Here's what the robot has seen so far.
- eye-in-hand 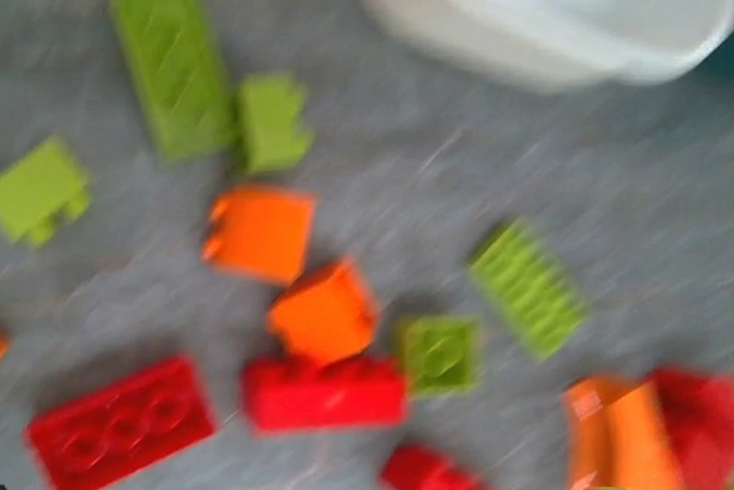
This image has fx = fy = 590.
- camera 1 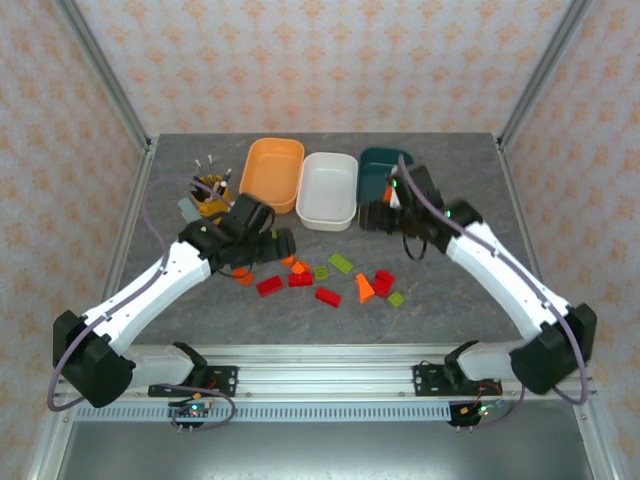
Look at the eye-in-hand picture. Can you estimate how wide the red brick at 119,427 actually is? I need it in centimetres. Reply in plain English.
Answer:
Best guess: 3.4 cm.
